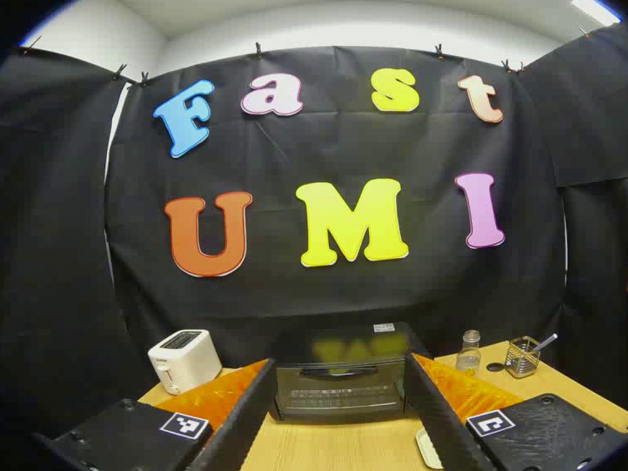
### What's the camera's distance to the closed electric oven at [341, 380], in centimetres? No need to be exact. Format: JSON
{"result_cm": 40}

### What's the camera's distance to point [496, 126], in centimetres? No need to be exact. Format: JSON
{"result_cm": 78}

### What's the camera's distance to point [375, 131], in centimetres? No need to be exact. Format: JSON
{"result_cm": 83}

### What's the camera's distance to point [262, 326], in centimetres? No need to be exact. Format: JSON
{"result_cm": 76}

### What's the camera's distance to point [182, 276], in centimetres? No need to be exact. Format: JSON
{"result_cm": 76}

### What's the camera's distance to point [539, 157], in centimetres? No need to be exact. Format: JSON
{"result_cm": 73}

